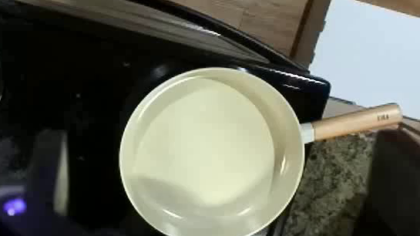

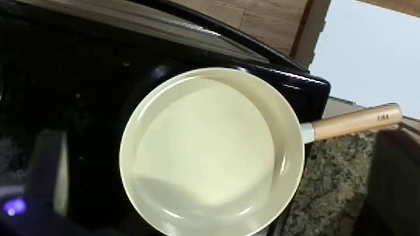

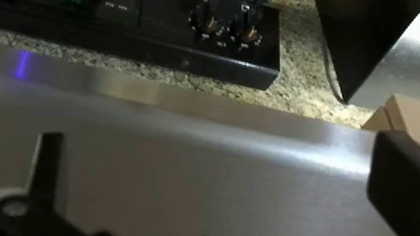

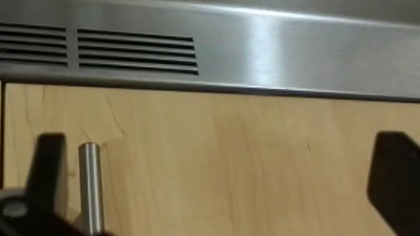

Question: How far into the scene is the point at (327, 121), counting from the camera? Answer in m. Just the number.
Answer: 0.403

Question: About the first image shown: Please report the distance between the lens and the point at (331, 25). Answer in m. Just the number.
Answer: 1.987

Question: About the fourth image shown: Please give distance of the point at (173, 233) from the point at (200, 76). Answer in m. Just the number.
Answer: 0.111

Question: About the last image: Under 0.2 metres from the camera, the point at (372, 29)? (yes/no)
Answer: no

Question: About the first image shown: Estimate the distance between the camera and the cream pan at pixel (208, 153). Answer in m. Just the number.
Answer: 0.843

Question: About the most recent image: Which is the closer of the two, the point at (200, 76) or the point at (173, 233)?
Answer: point at (173, 233)

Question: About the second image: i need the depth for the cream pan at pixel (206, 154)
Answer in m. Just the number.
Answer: 0.842

